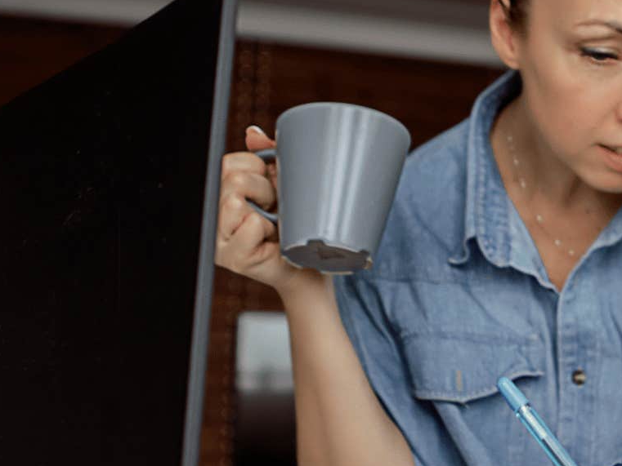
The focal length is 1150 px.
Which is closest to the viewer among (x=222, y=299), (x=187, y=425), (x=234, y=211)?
(x=187, y=425)

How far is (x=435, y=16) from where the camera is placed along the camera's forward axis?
479 centimetres

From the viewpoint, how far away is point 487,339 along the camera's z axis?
132 cm

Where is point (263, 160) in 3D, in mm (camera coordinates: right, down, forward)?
(-41, -65, 1046)

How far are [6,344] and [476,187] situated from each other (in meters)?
0.77

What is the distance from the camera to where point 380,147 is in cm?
91

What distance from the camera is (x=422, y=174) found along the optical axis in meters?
1.42

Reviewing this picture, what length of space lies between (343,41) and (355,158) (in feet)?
12.6

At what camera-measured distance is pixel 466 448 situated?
1267mm

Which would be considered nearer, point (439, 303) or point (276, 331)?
point (439, 303)

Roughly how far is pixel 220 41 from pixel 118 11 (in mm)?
4111

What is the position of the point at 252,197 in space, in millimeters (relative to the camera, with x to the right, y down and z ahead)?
(-50, -32, 1035)

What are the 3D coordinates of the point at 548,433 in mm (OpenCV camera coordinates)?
(150, 128, 712)

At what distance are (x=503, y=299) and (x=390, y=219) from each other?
0.56 feet

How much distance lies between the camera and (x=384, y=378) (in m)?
1.33

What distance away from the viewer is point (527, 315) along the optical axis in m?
1.34

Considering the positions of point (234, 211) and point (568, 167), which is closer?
point (234, 211)

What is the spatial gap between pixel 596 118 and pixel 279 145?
43cm

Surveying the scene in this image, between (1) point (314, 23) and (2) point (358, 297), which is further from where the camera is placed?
(1) point (314, 23)

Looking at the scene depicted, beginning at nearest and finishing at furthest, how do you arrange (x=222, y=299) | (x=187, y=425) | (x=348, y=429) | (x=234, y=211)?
(x=187, y=425) < (x=234, y=211) < (x=348, y=429) < (x=222, y=299)

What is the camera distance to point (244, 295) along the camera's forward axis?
4.38m

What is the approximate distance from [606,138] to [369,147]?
410 millimetres

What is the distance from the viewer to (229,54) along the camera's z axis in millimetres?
589
